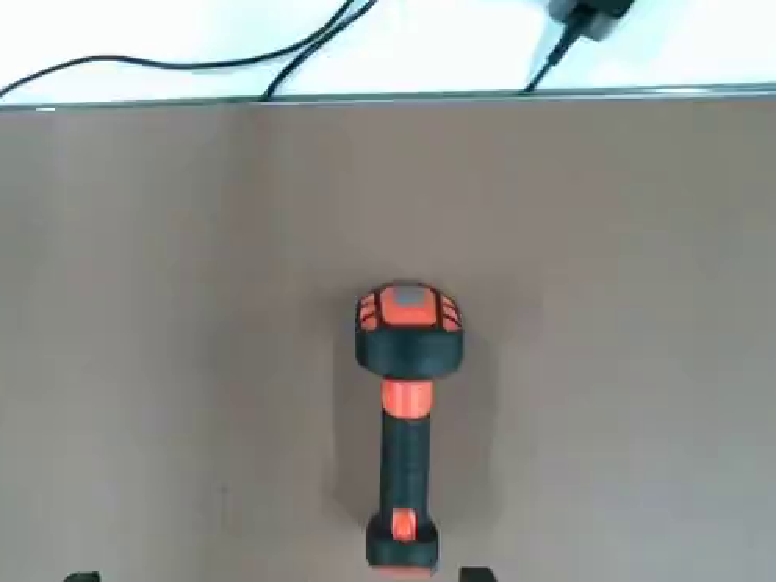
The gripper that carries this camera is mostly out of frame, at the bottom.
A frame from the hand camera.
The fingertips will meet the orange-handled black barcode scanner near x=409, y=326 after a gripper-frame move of 0.062 m right, 0.050 m up and 0.224 m forward.
